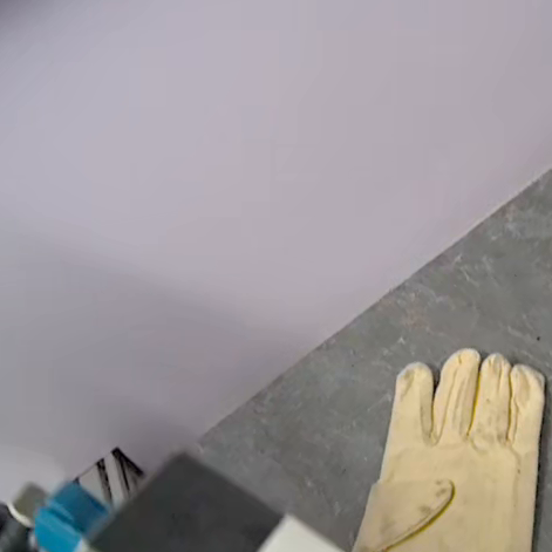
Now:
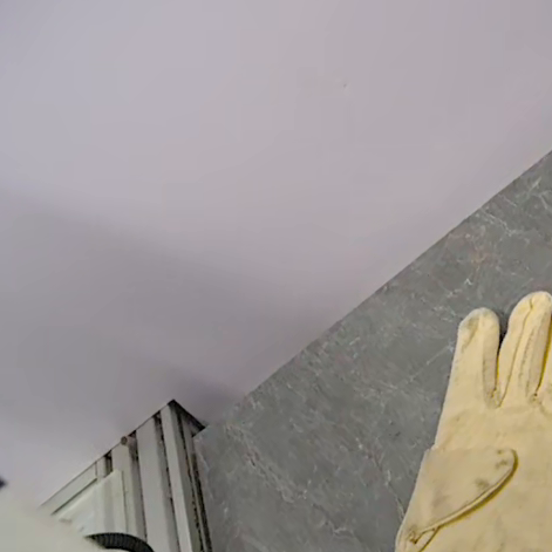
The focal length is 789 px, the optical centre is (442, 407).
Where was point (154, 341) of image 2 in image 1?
[105, 391]
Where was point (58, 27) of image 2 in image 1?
[42, 108]
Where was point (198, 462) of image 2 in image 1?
hidden
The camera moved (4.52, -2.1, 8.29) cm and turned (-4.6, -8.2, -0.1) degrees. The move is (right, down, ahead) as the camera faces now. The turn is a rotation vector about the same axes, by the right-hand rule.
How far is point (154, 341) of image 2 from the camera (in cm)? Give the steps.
In image 1: (105, 391)
Lens distortion: small
Corrected for the turn = (105, 391) rotated by (4.6, 8.2, 0.1) degrees = (231, 329)
Parallax in x = 231 - 154 = 77 px
Pixels from centre = 231 - 442 = -211 px
Depth = (focal length · move right - pixels from centre · move ahead) / parallax = (789 · 4.52 - (-211) · 8.29) / 77 = (3566.28 - (-1749.19)) / 77 = 5315.47 / 77 = 69.0 cm
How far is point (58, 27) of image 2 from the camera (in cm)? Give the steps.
In image 1: (42, 108)
Lens distortion: small, but non-square pixels can throw off triangulation
Estimated depth ≈ 53.7 cm
